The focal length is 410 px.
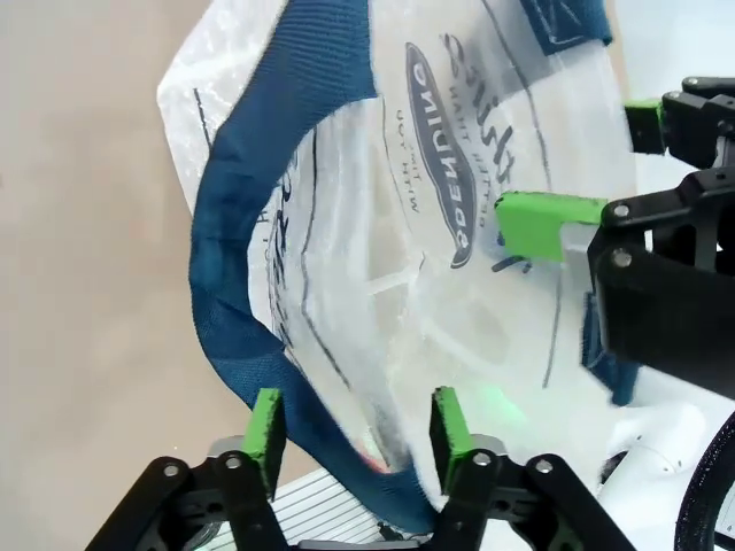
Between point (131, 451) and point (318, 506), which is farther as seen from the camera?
point (318, 506)

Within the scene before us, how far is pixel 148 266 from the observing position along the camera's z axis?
1.100 feet

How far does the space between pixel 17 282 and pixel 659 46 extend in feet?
3.617

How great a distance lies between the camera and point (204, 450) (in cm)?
41.2

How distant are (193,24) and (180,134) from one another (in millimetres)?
103

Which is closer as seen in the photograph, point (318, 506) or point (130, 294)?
point (130, 294)

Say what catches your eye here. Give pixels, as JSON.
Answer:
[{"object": "navy oval logo", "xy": [442, 161]}]

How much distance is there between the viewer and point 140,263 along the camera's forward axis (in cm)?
33.1

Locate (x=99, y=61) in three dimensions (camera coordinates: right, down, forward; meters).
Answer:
(-0.235, -0.201, 0.256)

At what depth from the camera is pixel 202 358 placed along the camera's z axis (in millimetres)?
385

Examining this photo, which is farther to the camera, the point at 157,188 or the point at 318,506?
the point at 318,506

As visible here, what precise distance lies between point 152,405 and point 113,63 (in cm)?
32.6

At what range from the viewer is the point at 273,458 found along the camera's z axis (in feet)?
0.368

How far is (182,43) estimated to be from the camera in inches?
11.27

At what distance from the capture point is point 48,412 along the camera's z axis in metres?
0.311

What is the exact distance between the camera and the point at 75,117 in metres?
0.262

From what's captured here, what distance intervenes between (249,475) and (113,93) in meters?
0.342

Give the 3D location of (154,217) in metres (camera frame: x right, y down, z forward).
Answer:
(-0.195, -0.070, 0.326)
